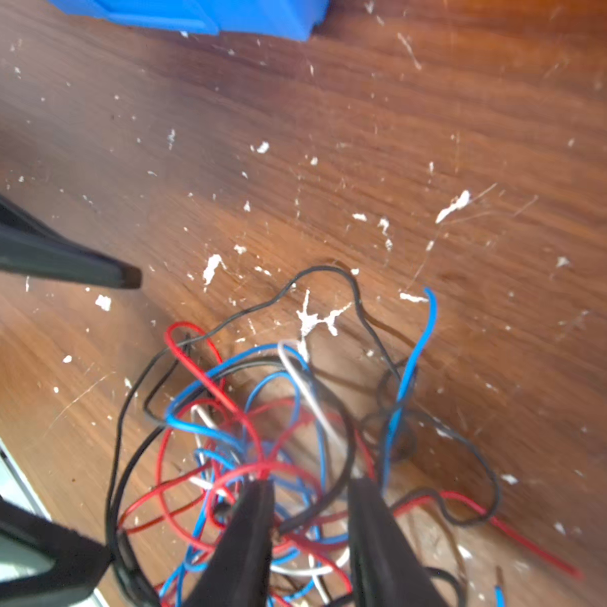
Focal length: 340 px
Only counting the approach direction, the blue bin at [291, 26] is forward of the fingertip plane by 3.5 inches.
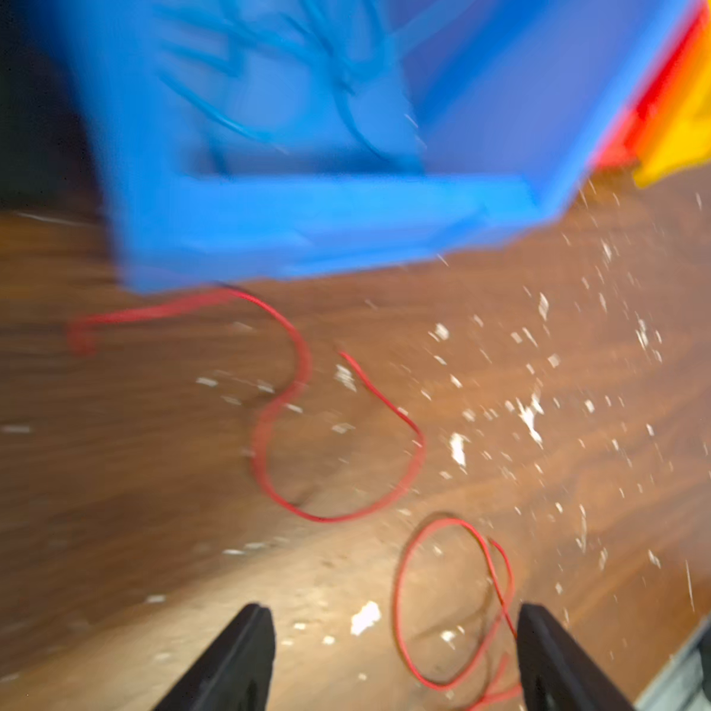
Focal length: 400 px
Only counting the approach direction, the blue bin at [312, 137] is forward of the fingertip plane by 5.2 inches.
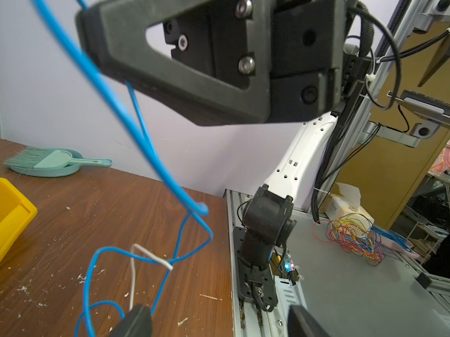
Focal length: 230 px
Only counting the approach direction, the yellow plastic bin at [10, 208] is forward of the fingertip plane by 9.6 inches.
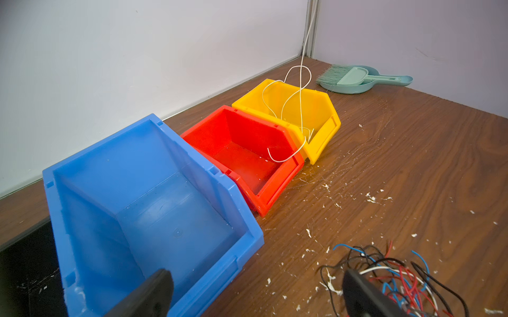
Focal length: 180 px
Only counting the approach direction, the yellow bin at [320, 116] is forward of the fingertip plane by 12.2 inches.
